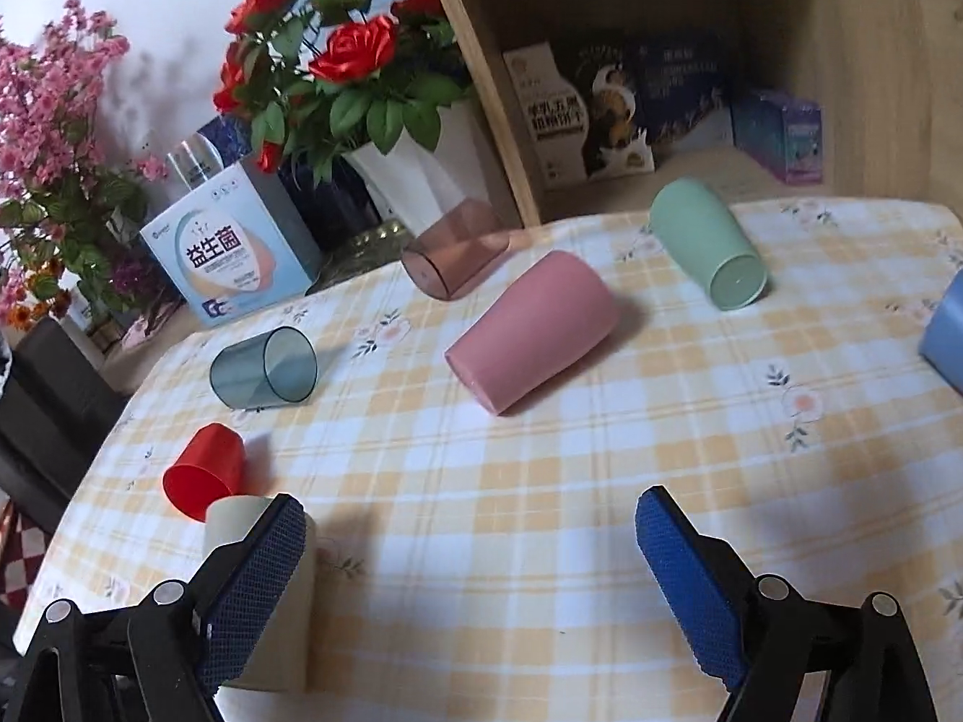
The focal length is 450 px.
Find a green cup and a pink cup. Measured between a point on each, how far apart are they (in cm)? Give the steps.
Green cup: pixel (696, 228), depth ≈ 29.6 cm
Pink cup: pixel (559, 310), depth ≈ 27.2 cm
Difference in the image plane ≈ 13.9 cm
Depth difference = 29.6 - 27.2 = 2.4 cm
Total distance = √(difference in the image plane² + depth difference²) = √(13.9² + 2.4²) = 14.1 cm
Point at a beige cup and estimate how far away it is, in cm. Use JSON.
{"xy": [275, 668], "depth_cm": 17.4}
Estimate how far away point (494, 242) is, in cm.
44.9
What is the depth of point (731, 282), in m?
0.277
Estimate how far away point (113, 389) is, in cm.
79.5
